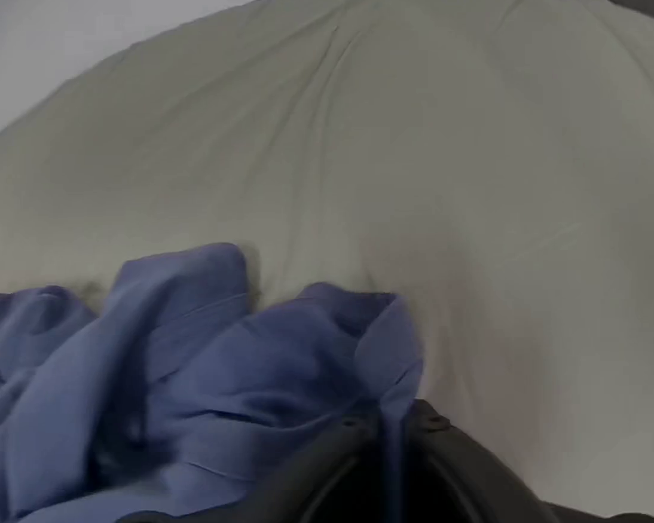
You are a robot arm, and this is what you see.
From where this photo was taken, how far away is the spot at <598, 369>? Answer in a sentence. The depth is 9.5 centimetres.
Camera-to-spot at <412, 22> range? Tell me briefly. Roughly 28.8 centimetres.
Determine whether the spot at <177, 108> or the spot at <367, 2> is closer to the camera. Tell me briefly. Going with the spot at <177, 108>.
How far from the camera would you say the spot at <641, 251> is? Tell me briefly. About 11.2 centimetres from the camera.
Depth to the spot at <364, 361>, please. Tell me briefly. Close to 11.7 centimetres.
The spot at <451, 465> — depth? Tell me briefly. Approximately 6.4 centimetres.
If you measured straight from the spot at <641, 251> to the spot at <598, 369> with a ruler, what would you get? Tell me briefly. Around 6.7 centimetres, point to point.
